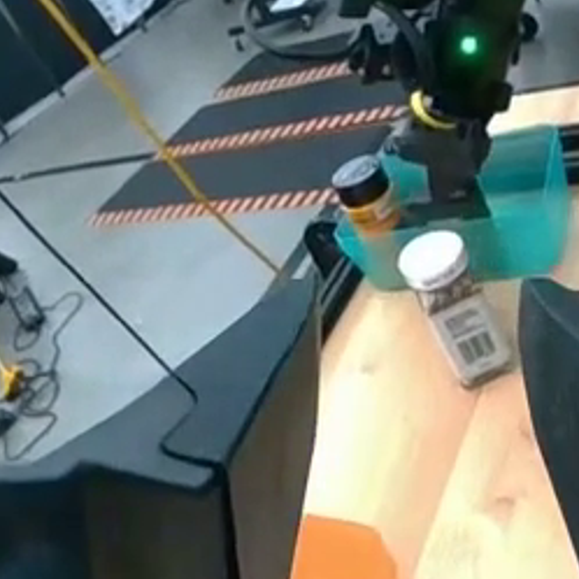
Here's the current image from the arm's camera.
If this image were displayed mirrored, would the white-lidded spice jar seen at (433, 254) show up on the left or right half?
Left.
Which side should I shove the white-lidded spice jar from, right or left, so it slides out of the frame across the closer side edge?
Left.
